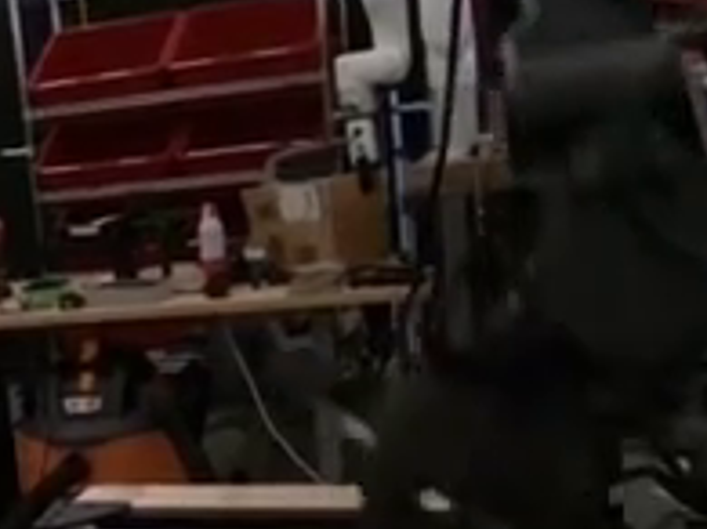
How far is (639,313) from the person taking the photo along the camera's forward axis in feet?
1.42

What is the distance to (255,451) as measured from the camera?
10.434 ft

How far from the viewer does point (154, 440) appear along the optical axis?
298.9 cm

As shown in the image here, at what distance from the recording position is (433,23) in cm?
263.8

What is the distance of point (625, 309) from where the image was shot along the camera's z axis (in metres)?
0.43

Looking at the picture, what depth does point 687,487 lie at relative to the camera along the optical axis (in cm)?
82.7

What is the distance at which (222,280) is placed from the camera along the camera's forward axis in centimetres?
314.2

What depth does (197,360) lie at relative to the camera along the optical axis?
3252mm

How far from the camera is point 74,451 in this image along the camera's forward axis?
297.7cm
